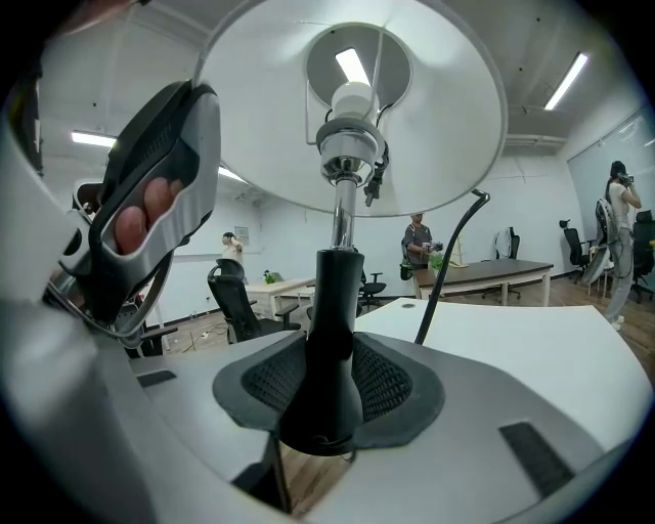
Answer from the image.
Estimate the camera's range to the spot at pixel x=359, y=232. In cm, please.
344
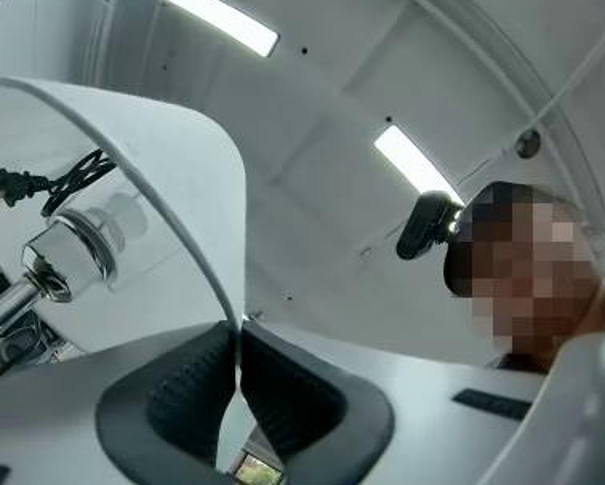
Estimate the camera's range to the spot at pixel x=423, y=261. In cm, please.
315
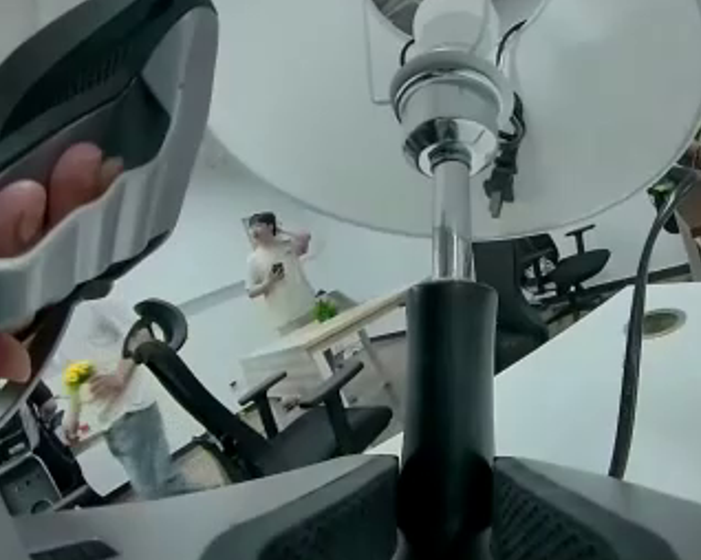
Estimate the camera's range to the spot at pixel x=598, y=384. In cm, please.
23
